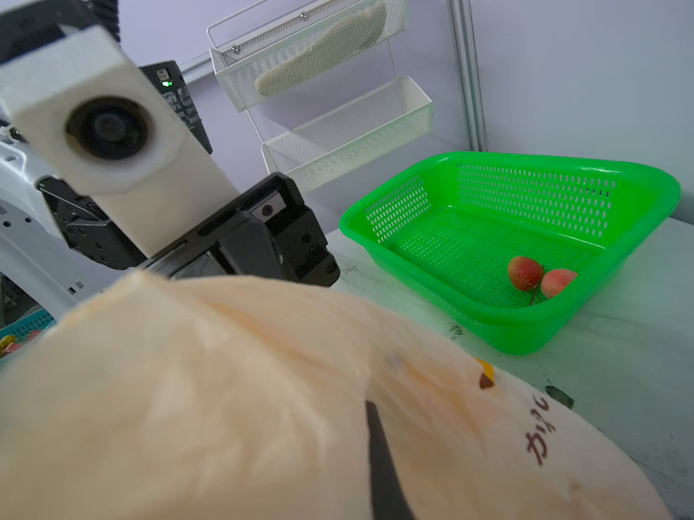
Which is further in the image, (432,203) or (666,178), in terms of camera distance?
(432,203)

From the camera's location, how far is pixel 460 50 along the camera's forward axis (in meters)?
0.620

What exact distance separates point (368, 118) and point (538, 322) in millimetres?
515

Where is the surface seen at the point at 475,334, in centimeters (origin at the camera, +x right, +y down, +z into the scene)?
(14.9, 8.0, 33.7)

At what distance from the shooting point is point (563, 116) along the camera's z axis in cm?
47.9

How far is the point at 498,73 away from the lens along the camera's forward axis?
58.0cm

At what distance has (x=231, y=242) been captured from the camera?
12.5cm

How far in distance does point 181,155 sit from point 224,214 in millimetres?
32

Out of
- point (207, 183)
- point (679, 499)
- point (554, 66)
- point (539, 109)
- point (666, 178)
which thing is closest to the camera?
point (207, 183)

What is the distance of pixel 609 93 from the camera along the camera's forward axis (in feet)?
1.299

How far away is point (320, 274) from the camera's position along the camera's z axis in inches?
6.83

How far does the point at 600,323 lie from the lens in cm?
30.3

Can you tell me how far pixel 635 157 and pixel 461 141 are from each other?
1.243 feet

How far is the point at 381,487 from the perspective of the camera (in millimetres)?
64

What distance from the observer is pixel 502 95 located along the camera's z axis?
0.593 metres

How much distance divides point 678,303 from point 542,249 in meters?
0.141

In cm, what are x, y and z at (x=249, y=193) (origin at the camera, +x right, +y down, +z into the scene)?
(-4.9, -3.2, 14.8)

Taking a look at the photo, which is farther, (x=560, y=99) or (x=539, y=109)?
(x=539, y=109)

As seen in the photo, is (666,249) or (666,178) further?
(666,249)

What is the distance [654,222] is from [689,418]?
5.93 inches

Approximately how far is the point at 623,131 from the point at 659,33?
113 millimetres

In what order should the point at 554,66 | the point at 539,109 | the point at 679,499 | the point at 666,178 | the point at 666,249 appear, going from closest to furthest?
the point at 679,499
the point at 666,178
the point at 666,249
the point at 554,66
the point at 539,109

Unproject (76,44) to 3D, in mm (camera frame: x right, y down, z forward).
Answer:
(-68, -51, 73)
